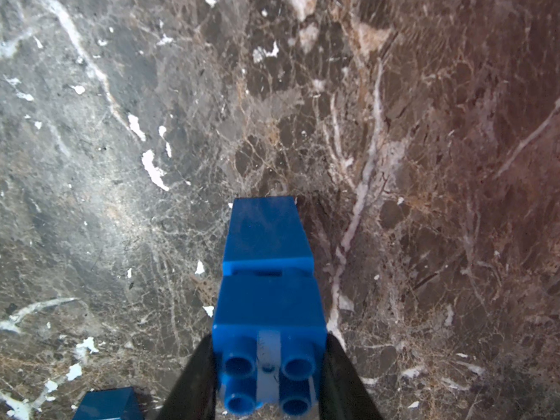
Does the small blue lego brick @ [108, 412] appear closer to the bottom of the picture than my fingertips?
yes

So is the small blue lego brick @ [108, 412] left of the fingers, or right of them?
left

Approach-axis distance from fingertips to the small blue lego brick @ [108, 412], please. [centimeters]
3.7 cm

